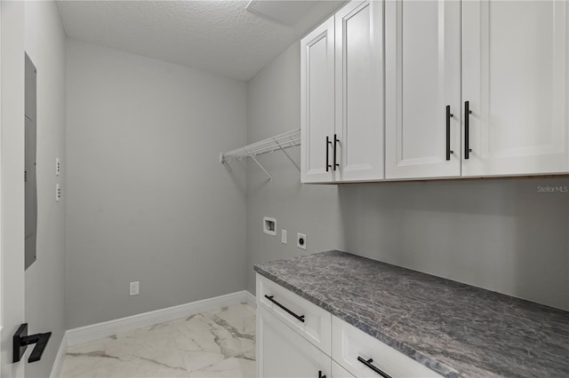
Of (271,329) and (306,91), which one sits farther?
(306,91)

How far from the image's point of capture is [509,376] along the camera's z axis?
685 mm

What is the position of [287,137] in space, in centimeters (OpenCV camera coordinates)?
(2, -39, 213)

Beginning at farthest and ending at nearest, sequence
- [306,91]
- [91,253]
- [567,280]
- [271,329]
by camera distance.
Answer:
[91,253] → [306,91] → [271,329] → [567,280]

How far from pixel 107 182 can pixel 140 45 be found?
1.19 metres

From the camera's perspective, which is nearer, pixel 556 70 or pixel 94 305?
pixel 556 70

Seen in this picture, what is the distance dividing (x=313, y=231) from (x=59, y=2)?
2347 mm

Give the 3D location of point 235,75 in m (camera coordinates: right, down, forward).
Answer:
(-0.52, -1.20, 3.04)

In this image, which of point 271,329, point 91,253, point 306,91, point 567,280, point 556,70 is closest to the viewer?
point 556,70

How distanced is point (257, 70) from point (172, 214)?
1.67m

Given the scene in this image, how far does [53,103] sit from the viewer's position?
1.83m

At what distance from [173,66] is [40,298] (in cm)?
217

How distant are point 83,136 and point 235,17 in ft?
5.10

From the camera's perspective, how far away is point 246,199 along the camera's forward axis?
3180mm

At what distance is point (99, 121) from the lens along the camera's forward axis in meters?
2.41

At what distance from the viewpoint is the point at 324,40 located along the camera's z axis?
5.26 ft

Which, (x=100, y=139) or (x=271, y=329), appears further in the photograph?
(x=100, y=139)

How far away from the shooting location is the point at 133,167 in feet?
8.42

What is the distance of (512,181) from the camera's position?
3.73 ft

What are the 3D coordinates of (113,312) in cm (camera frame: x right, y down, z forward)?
(-149, 108, 249)

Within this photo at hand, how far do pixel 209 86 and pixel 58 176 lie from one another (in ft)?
5.20

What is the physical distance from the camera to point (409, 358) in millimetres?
813

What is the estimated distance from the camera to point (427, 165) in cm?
109
